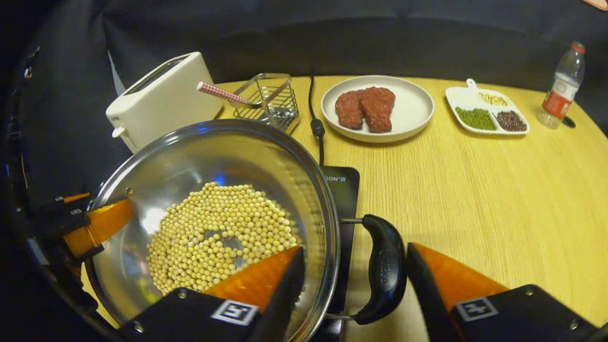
At what distance from the camera does point (545,212) appear in m? Leave out the unit. 0.185
how about point (383,39), is it farther than 0.87 m from the camera no
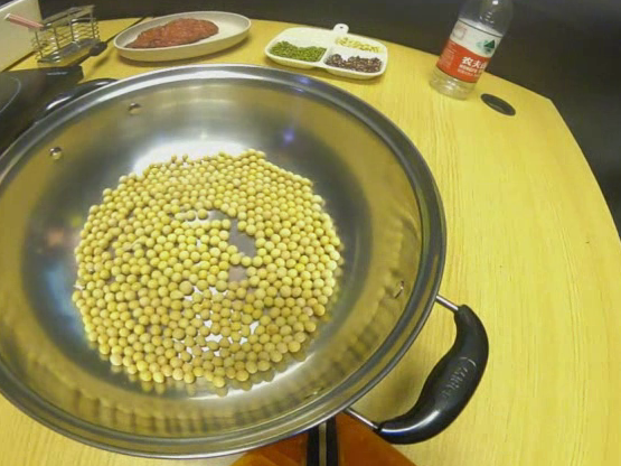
At what distance from the camera does point (99,143) appear in m? Leave out the unit. 0.213
how about point (337,279), is it farther than 0.1 m from the camera yes
